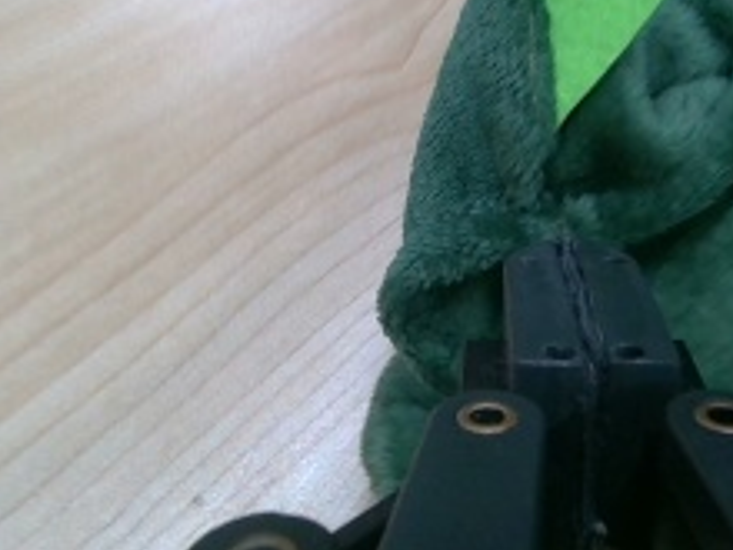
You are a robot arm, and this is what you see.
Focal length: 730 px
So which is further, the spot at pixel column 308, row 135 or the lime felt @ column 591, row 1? The spot at pixel column 308, row 135
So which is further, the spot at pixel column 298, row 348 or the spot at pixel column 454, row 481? The spot at pixel column 298, row 348
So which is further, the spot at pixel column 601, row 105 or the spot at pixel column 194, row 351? The spot at pixel column 194, row 351
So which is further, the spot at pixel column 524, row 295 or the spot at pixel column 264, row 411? The spot at pixel column 264, row 411
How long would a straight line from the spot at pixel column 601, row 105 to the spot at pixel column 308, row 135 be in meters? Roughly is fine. 0.13 m
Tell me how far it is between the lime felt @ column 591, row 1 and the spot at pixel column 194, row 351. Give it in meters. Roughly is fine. 0.13 m
